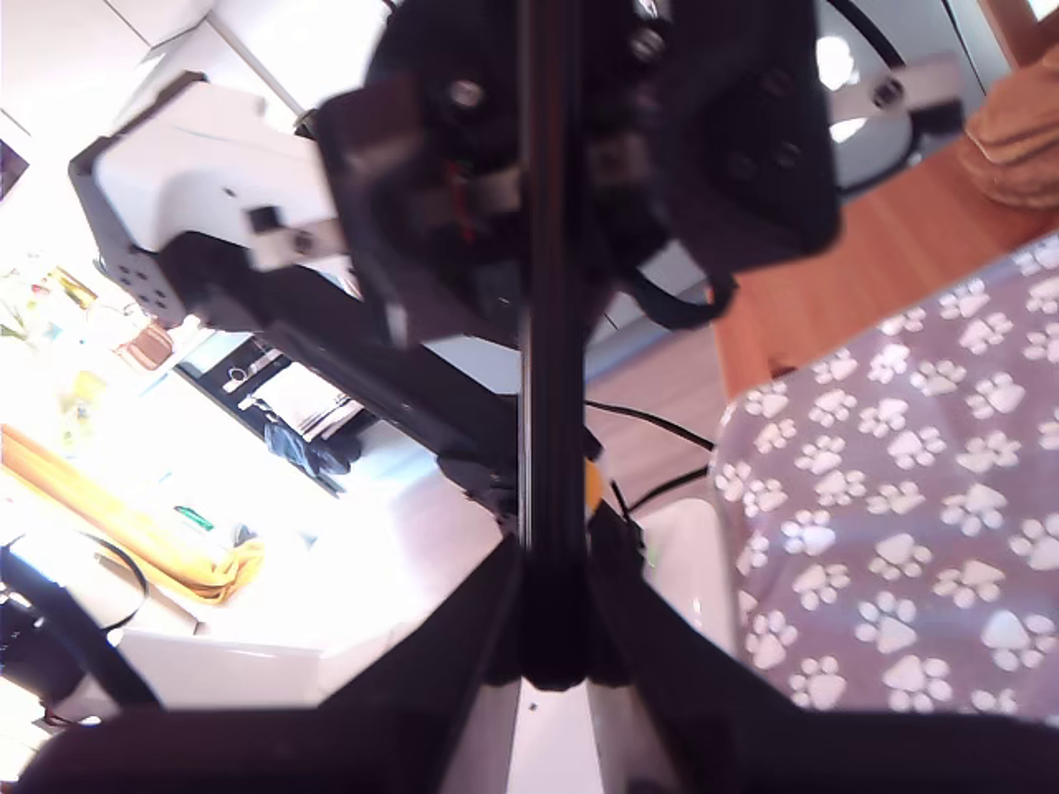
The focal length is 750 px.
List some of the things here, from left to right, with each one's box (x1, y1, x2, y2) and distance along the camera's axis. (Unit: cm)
- yellow cloth: [0, 425, 265, 604]; 272.8 cm
- paw print blanket: [713, 235, 1059, 725]; 44.8 cm
- wooden cabinet: [715, 141, 1059, 397]; 61.5 cm
- brown bag: [956, 48, 1059, 208]; 57.0 cm

